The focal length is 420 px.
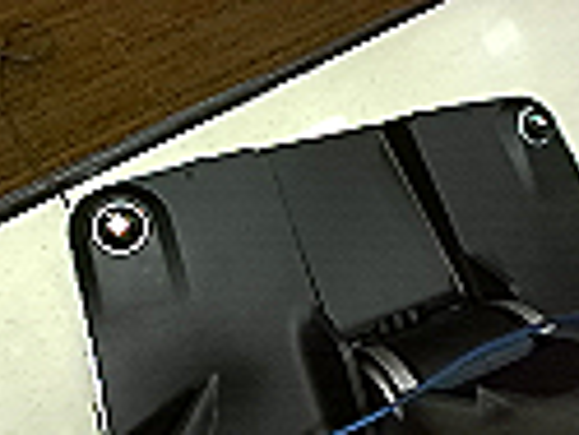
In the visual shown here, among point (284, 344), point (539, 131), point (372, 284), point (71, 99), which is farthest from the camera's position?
point (71, 99)

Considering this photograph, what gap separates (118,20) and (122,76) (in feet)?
0.361

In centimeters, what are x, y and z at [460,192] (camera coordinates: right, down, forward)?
(20.9, -3.1, 52.1)

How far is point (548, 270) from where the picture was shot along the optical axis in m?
0.527

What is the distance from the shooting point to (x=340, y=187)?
51.7cm

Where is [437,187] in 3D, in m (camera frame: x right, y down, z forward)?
(0.180, -0.037, 0.516)

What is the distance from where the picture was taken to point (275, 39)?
850mm

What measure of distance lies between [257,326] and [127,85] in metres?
0.542

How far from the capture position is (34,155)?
681 millimetres

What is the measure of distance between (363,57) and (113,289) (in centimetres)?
72.7

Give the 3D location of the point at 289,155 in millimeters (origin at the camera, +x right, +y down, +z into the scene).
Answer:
(0, -76, 510)

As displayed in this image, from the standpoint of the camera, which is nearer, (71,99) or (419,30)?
(71,99)

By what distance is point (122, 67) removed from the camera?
74.9cm

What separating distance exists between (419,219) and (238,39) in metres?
0.530

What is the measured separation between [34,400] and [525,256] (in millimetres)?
708

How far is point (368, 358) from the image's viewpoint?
1.211ft

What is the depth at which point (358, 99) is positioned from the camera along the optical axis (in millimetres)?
877

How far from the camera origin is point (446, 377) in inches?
14.28

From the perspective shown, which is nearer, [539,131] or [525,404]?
[525,404]

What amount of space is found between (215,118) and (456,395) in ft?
2.003

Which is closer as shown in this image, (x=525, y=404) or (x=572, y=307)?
(x=525, y=404)

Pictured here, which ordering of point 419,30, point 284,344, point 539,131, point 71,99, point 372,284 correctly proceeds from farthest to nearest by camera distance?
1. point 419,30
2. point 71,99
3. point 539,131
4. point 372,284
5. point 284,344

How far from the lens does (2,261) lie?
63.0 centimetres
